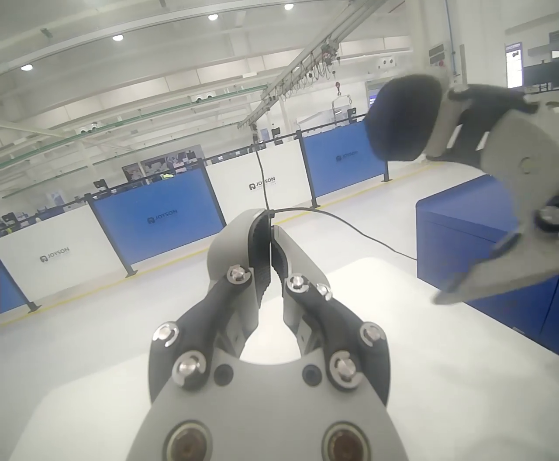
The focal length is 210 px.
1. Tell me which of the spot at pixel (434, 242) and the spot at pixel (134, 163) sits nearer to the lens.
The spot at pixel (434, 242).
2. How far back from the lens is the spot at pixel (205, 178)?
2.80 m.
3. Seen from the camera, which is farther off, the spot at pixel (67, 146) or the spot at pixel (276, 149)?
The spot at pixel (67, 146).
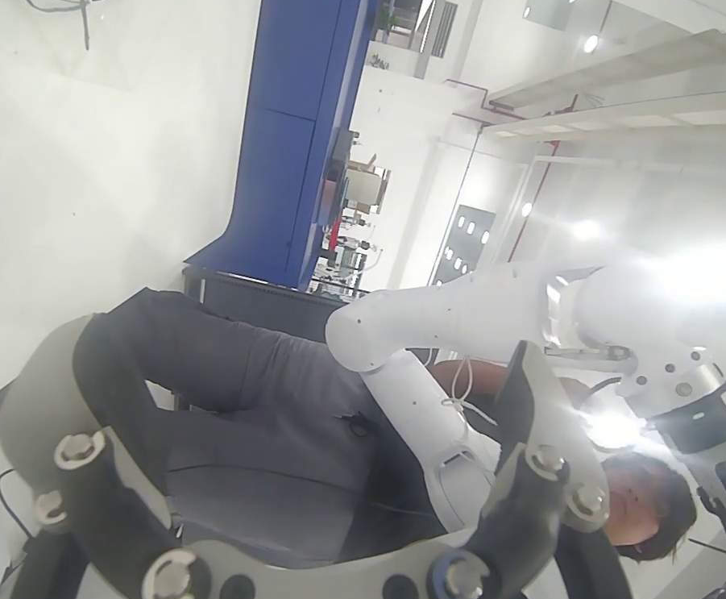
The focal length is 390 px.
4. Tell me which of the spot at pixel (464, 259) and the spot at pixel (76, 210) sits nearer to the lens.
The spot at pixel (76, 210).
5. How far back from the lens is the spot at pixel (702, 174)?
5.37 m.
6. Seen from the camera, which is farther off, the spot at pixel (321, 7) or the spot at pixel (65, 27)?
The spot at pixel (321, 7).
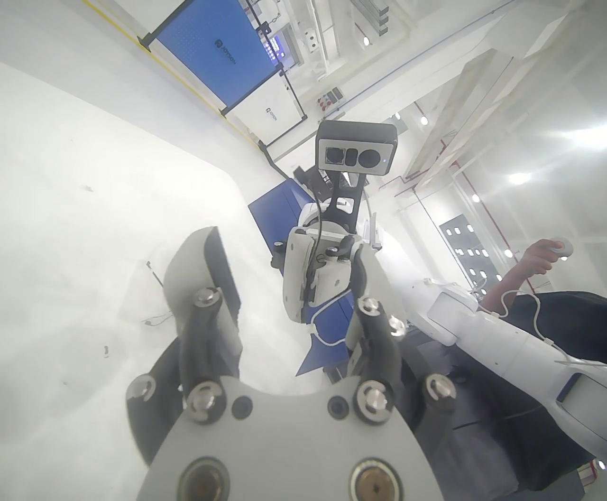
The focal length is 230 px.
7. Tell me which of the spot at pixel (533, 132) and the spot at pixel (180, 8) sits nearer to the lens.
The spot at pixel (180, 8).
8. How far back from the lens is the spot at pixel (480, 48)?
3.67 m.
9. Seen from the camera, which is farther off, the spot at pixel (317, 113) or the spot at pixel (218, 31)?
The spot at pixel (317, 113).
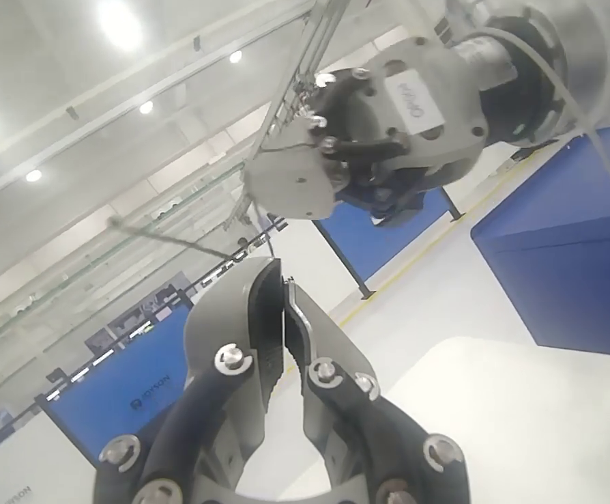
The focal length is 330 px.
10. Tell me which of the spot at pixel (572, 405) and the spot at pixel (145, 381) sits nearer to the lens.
The spot at pixel (572, 405).
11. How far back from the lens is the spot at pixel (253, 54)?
5.61 m.
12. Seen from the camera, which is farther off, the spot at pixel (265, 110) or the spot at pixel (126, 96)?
The spot at pixel (265, 110).
